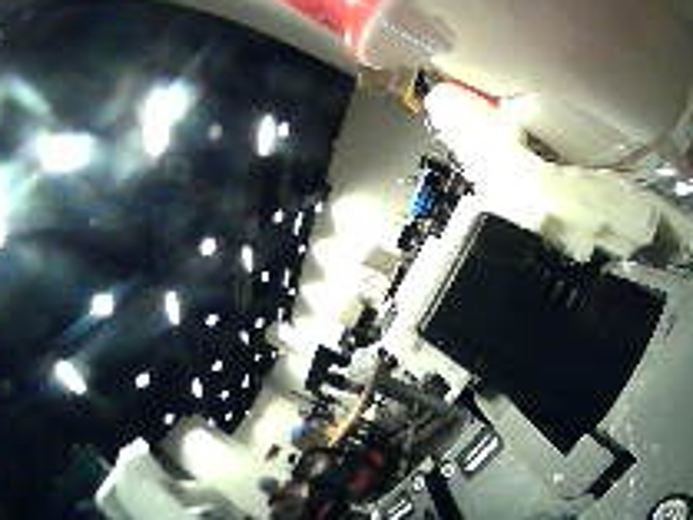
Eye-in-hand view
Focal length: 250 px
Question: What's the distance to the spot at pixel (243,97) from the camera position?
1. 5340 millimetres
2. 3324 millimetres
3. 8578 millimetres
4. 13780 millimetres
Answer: 2

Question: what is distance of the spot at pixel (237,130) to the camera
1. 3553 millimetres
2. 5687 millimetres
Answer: 1

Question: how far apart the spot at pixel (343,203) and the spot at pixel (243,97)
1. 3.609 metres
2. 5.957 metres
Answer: 1

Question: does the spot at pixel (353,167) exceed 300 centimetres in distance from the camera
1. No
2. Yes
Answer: 2

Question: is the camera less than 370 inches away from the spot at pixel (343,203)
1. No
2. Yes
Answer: 2

